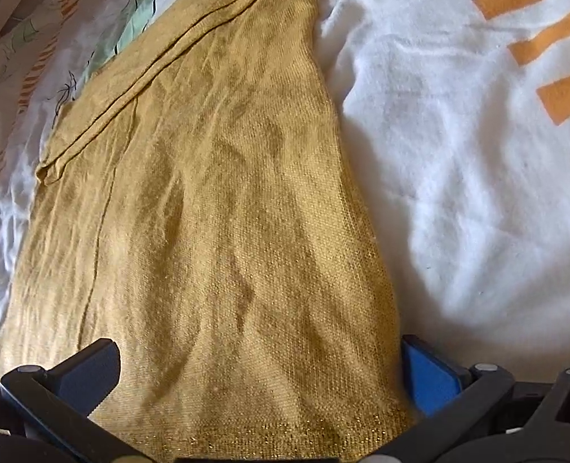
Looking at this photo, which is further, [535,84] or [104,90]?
[104,90]

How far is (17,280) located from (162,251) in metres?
0.269

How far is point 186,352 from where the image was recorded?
0.575 ft

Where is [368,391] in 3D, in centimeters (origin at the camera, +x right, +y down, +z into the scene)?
(2.6, 4.9, 12.2)

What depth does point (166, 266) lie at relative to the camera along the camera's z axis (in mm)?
204

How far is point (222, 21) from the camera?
0.979ft

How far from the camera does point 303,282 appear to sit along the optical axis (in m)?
0.155

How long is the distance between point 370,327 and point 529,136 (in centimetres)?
8.4

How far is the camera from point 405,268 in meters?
0.134

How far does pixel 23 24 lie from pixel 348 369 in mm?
1484

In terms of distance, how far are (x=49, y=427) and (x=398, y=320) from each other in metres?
0.106

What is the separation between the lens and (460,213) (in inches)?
5.06

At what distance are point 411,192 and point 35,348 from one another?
299 mm

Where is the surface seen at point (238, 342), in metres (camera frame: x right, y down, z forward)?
(-0.018, 0.044, 0.162)

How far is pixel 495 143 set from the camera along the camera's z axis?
0.129 meters

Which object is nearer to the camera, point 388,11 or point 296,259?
point 296,259

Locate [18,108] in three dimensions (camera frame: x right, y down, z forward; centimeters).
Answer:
(-62.2, -29.8, 81.8)

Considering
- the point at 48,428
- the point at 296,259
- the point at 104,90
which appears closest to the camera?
the point at 48,428

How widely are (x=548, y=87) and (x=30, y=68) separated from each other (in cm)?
116.6

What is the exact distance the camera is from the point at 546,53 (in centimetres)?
12.7

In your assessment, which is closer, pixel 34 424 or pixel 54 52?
pixel 34 424

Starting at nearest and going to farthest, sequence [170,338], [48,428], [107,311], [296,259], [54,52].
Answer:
[48,428] → [296,259] → [170,338] → [107,311] → [54,52]

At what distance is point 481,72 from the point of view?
0.142 metres
